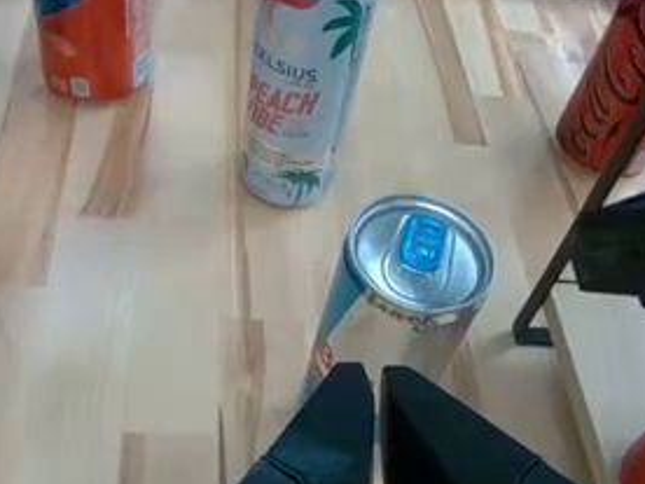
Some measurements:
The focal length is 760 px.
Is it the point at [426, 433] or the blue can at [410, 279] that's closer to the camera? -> point at [426, 433]
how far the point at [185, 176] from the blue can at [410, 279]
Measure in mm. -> 230
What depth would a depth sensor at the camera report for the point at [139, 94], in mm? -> 488
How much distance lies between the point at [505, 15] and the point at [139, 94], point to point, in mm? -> 309
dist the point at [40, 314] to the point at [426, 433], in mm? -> 328
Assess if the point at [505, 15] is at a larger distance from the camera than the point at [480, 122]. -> Yes.
